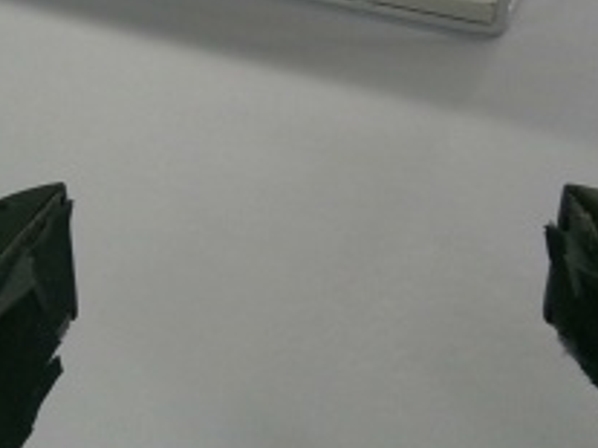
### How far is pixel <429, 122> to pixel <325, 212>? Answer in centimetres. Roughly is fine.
approx 5 centimetres

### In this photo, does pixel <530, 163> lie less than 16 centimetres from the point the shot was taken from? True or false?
false

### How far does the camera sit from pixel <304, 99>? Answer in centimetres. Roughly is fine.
The depth is 25 centimetres.

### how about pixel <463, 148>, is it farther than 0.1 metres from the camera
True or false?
true

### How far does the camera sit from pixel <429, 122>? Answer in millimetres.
It's 237 millimetres away.

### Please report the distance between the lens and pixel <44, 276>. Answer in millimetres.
84 millimetres or so.

